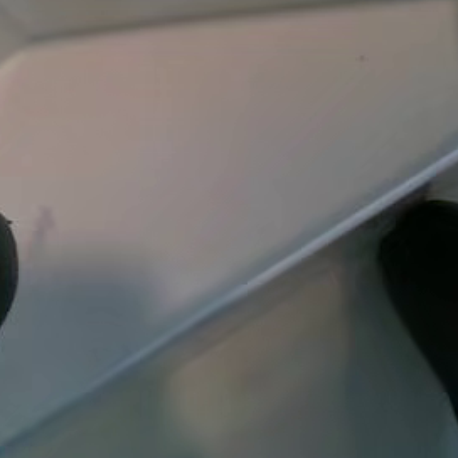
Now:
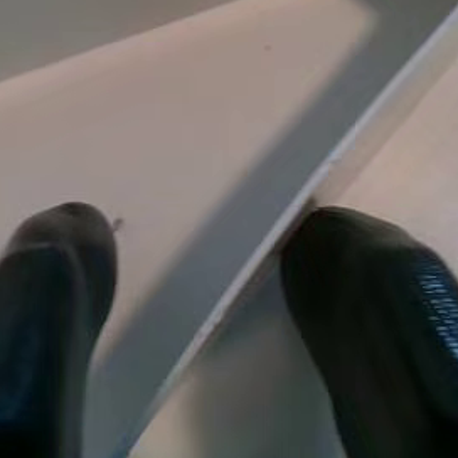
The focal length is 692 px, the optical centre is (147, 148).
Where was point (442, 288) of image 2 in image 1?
on the gripper
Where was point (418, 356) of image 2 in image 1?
on the gripper
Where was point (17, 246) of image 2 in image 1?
on the gripper
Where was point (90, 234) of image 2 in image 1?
on the gripper
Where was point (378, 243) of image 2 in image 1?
on the gripper
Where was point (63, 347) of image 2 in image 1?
on the gripper
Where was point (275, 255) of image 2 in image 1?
on the gripper
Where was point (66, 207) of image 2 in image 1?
on the gripper
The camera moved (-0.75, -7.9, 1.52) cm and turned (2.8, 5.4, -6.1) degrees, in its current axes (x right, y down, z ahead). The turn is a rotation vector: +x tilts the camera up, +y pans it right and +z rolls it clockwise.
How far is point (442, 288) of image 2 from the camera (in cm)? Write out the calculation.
Same point in image 1: it moves with the camera, so can't triangulate
Depth by eye: about 7.1 cm
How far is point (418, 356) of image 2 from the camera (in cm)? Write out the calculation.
Same point in image 1: it moves with the camera, so can't triangulate
Depth by eye: about 6.6 cm
